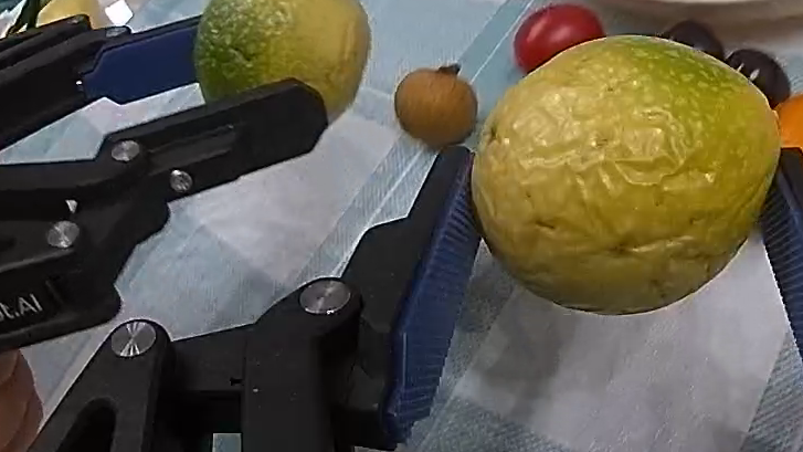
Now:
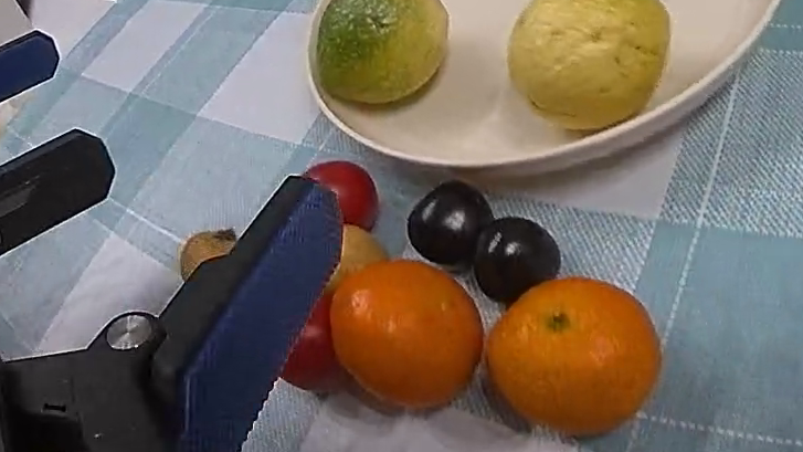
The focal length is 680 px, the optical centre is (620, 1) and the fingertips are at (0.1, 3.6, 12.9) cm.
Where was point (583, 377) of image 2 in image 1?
out of view
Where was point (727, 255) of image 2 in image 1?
out of view
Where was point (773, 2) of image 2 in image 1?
out of view
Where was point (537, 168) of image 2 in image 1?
[762, 12]
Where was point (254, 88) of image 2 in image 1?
out of view
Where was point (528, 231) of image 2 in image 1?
[764, 61]
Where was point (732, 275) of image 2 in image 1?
out of view
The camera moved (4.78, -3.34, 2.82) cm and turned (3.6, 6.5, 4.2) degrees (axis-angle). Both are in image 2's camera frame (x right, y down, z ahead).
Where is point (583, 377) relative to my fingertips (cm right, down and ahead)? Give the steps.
Same point in image 1: out of view, so can't triangulate
Depth ≈ 13.0 cm
Right of the camera ≈ -0.8 cm
Down from the camera ≈ 8.1 cm
Offset = (right, down, depth) − fingertips = (-0.8, 8.1, 13.0) − (0.1, 3.6, 12.9) = (-0.9, 4.5, 0.1) cm
Between the fingers? no
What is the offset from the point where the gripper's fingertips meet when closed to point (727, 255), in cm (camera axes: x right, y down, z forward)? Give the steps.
Same point in image 1: out of view, so can't triangulate
Depth ≈ 17.4 cm
Right of the camera ≈ 2.9 cm
Down from the camera ≈ 6.9 cm
Offset = (right, down, depth) − fingertips = (2.9, 6.9, 17.4) − (0.1, 3.6, 12.9) = (2.8, 3.3, 4.5) cm
Between the fingers? no
